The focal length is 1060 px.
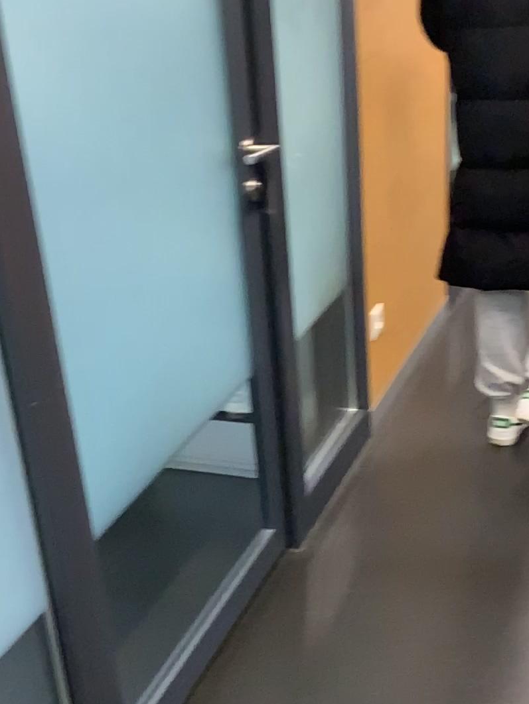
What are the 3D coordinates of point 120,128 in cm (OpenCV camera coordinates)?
(-24, -37, 176)

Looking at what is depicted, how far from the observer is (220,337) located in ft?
7.27

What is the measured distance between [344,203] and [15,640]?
1377 mm

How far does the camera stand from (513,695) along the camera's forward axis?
2095mm

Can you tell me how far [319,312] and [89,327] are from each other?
46.9 inches

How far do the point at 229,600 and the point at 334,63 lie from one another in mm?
1335

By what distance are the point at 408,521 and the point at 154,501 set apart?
0.69m

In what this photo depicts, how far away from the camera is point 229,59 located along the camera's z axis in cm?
213

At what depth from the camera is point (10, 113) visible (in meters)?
1.41

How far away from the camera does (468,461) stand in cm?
300

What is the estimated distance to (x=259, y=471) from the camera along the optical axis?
8.44 ft

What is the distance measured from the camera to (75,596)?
1.63m

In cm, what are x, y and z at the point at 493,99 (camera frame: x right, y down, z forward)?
(57, -63, 268)

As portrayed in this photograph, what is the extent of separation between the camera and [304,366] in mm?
2856

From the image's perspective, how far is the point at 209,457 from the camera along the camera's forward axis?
3.04 m

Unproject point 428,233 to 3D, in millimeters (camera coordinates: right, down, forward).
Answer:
(529, -382, 3430)
